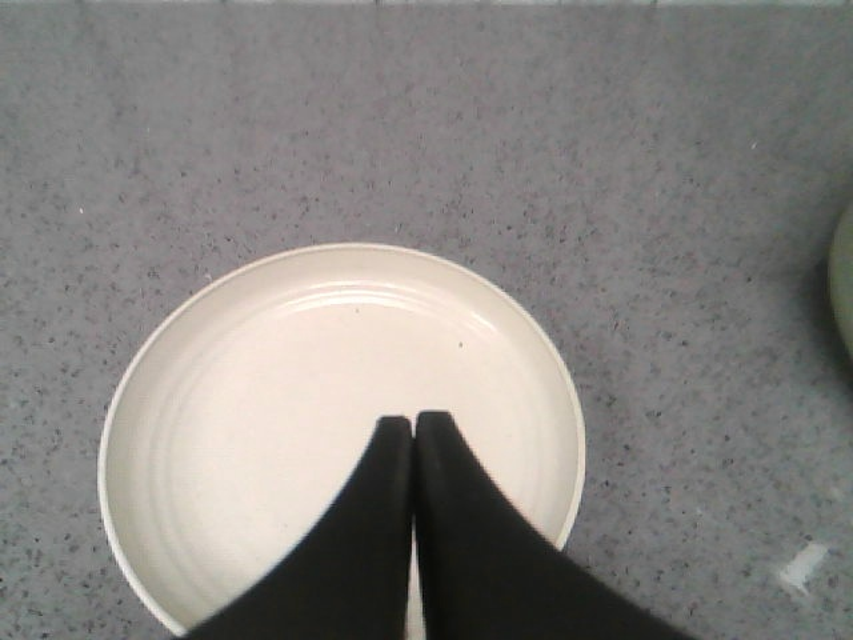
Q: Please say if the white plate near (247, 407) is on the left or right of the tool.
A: Left.
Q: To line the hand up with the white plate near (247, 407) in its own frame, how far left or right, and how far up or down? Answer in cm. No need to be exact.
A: Left 7 cm; down 9 cm.
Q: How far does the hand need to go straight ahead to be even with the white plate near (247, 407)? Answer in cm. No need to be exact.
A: 17 cm.
